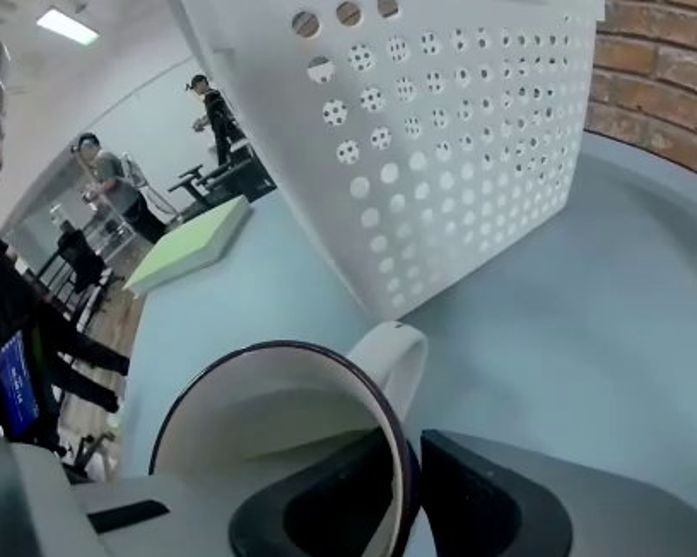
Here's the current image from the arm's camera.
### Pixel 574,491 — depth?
7.4cm

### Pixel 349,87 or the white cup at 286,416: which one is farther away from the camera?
The white cup at 286,416

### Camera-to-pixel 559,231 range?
18.1cm

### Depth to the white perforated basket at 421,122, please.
10.8cm

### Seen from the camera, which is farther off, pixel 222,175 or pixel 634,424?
Pixel 222,175

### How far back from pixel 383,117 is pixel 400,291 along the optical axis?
6.6cm

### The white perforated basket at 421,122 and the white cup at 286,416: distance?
15.5cm

